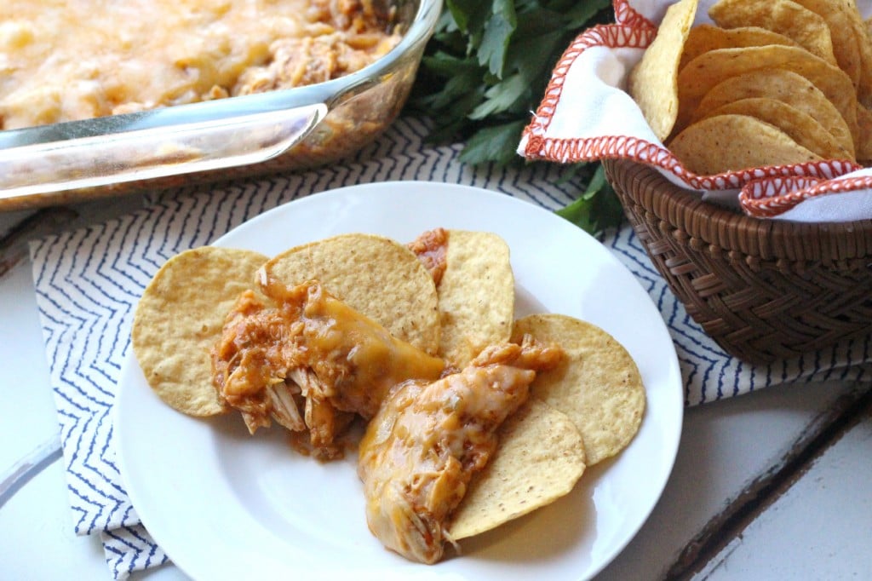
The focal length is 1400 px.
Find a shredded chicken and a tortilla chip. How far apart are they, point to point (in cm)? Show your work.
Shredded chicken: at (310, 364), depth ~ 50.7 cm
Tortilla chip: at (764, 60), depth ~ 50.1 cm
Difference in the image plane ~ 19.6 cm
Depth difference = 50.7 - 50.1 = 0.6 cm
Total distance = sqrt(difference in the image plane**2 + depth difference**2) = sqrt(19.6**2 + 0.6**2) = 19.6 cm
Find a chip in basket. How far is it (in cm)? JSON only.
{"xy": [784, 94], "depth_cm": 50.2}
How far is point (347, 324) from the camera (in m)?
0.511
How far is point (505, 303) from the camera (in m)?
0.532
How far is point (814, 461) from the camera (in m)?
0.534
